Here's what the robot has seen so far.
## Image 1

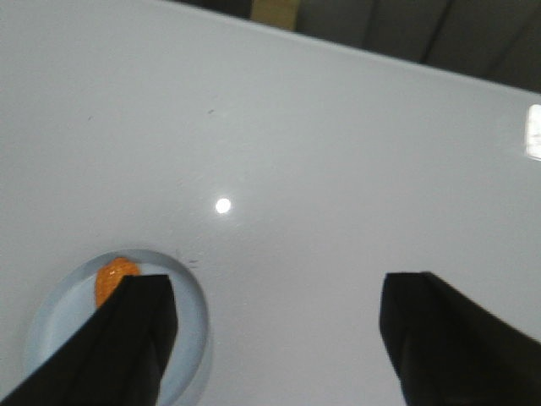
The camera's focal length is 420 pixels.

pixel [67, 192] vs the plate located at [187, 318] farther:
pixel [67, 192]
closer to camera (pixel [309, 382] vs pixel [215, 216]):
pixel [309, 382]
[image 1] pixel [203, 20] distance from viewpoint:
26.2 inches
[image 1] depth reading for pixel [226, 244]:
19.3 inches
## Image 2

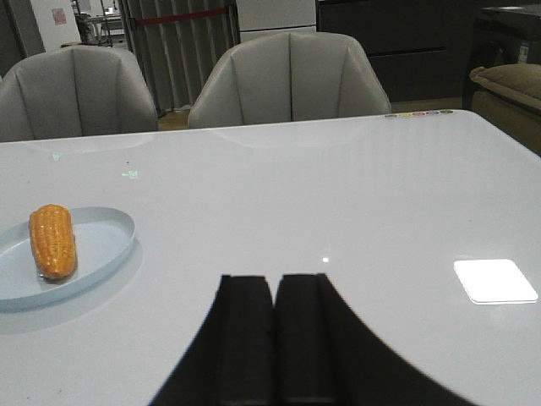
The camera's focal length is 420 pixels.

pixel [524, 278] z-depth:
15.3 inches
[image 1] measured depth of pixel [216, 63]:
24.7 inches
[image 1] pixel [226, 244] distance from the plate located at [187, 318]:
3.7 inches
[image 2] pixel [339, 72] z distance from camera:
39.5 inches
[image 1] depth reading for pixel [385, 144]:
22.5 inches
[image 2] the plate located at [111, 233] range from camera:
21.1 inches
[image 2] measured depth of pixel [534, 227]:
18.2 inches
